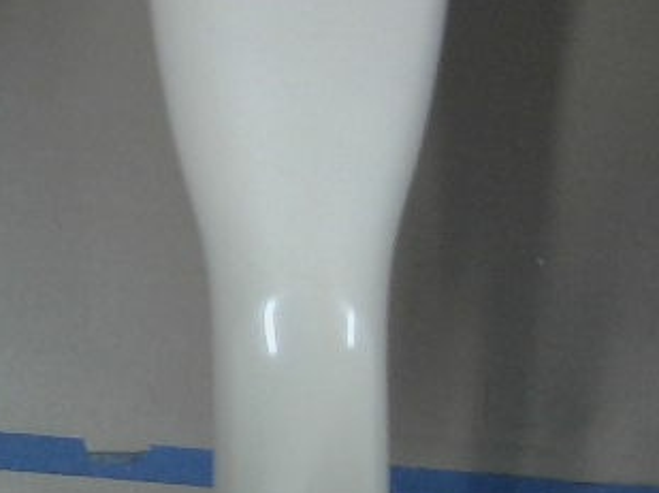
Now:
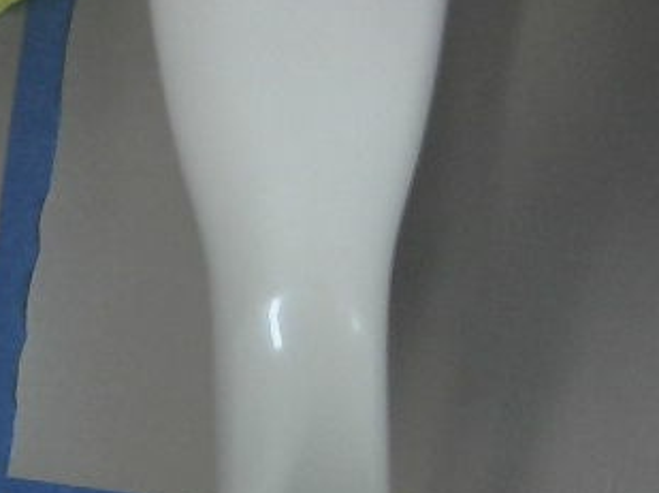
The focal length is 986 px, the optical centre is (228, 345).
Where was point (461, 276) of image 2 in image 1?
hidden
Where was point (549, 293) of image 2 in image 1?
hidden
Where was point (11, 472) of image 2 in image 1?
out of view
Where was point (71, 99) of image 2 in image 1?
out of view
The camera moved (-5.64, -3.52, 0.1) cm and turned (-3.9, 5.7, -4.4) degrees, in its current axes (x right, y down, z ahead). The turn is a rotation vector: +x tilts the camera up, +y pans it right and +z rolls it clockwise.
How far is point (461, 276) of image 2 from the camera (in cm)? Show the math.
In image 1: hidden, so can't triangulate
Depth by eye ≈ 22.2 cm
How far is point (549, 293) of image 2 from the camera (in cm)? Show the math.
In image 1: hidden, so can't triangulate
Depth by eye ≈ 22.5 cm
